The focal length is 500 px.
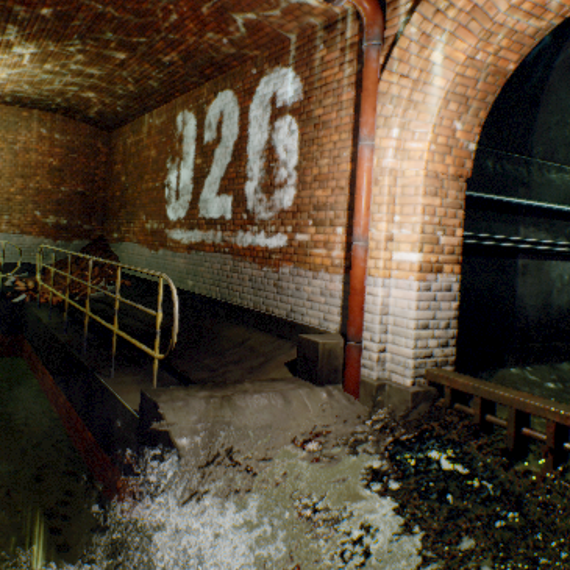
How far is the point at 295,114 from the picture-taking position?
21.3 ft

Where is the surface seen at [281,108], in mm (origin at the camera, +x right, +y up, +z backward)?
(-68, 2446, -6725)

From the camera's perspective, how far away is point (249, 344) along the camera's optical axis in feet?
21.7

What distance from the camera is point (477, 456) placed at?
4895mm

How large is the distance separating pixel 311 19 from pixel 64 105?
7922 mm

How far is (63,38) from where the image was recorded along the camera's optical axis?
285 inches

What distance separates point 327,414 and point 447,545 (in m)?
1.48

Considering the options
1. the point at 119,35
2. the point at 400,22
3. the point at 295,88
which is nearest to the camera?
the point at 400,22

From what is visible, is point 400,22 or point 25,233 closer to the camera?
point 400,22

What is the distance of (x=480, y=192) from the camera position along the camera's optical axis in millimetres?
6480

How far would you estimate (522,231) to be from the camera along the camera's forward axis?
24.0 ft

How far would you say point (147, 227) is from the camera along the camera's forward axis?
10.6 metres

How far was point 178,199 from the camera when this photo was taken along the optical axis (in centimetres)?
935

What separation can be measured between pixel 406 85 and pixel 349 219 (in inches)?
60.0

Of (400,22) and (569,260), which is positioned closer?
(400,22)

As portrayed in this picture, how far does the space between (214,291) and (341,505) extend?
492 cm

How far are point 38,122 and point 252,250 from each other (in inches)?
334

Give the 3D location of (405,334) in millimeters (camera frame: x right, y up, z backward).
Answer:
(1120, -450, -5238)

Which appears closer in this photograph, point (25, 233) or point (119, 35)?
point (119, 35)

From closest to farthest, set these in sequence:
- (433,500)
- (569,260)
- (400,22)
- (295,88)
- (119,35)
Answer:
(433,500), (400,22), (295,88), (119,35), (569,260)

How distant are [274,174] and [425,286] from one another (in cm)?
271

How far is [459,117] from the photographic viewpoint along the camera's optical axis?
200 inches

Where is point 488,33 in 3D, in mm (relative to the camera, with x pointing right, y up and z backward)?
(1744, 2228, -4512)
